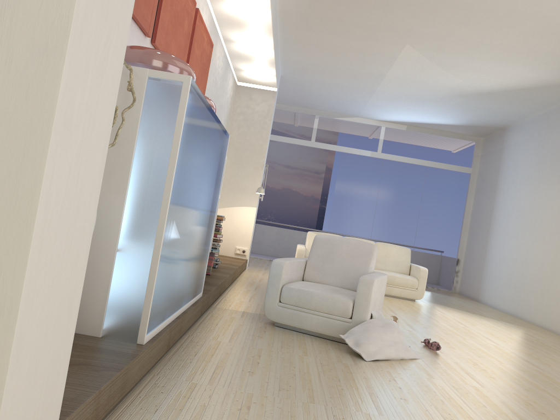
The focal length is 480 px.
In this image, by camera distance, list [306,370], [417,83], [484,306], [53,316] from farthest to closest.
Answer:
[484,306] → [417,83] → [306,370] → [53,316]

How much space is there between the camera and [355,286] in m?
4.52

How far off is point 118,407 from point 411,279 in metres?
6.50

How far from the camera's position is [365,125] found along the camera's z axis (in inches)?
450

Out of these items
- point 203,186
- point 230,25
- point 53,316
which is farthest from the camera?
point 230,25

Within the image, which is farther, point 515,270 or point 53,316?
point 515,270

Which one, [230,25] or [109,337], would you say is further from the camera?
[230,25]

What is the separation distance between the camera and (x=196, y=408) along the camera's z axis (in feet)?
7.20

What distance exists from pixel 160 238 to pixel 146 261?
137 millimetres

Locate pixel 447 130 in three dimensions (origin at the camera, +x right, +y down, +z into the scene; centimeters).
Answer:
(379, -179, 1097)

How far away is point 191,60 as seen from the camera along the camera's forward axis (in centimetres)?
500

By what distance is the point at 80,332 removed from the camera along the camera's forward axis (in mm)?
2461

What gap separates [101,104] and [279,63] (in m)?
6.99

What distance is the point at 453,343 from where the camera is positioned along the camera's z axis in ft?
15.8

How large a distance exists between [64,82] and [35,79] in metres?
0.06

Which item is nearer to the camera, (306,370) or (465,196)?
(306,370)

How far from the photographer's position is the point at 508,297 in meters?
8.58

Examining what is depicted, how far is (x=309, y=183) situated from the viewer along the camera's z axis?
58.4 feet

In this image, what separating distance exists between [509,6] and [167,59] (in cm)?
418

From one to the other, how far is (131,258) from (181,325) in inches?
36.6

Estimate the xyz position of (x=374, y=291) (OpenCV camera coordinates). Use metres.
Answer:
(0.77, 0.67, 3.98)

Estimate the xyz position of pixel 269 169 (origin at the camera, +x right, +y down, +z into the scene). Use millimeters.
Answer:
(-365, -1394, 16594)

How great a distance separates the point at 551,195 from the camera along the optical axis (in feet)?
25.3
